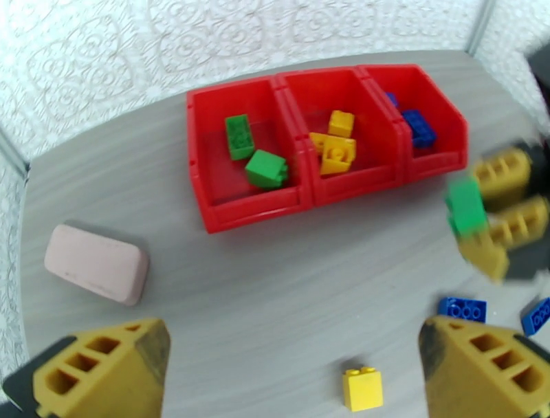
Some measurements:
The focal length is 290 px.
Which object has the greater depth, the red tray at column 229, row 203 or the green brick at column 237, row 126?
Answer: The more distant is the green brick.
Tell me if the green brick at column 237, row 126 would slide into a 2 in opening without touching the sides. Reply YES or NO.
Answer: YES
